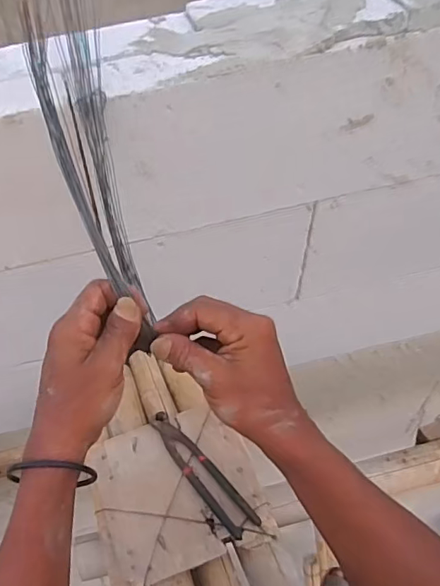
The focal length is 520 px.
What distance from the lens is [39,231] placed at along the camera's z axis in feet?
2.19

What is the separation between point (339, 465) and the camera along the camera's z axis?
13.90 inches

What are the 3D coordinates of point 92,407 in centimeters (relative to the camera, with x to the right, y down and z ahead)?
(-8.3, 7.5, 32.3)

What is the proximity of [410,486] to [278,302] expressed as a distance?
14.37 inches

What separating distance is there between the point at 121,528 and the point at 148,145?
49.9cm

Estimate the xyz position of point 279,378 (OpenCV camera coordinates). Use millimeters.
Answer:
(40, 61, 361)

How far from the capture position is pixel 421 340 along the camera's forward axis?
3.874 feet

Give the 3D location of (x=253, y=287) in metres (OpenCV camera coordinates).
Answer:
(0.053, -0.002, 0.910)

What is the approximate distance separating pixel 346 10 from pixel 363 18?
0.03 m

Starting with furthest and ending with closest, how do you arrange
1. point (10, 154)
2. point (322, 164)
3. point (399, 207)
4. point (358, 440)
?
point (358, 440)
point (399, 207)
point (322, 164)
point (10, 154)

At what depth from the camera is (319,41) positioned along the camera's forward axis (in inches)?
24.53

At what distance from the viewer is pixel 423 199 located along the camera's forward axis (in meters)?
0.84

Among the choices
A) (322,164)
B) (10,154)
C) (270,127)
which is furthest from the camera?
(322,164)

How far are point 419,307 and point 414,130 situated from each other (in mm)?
410

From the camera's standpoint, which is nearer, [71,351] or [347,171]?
[71,351]

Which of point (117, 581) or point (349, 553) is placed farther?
point (117, 581)

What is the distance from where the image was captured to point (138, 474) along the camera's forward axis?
0.73 m

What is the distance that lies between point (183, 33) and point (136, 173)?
0.528ft

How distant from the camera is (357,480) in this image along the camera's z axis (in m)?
0.35

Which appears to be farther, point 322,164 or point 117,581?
point 322,164

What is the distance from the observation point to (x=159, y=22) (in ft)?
2.24

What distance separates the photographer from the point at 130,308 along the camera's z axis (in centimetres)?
35.6

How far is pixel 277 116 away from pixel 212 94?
3.48 inches
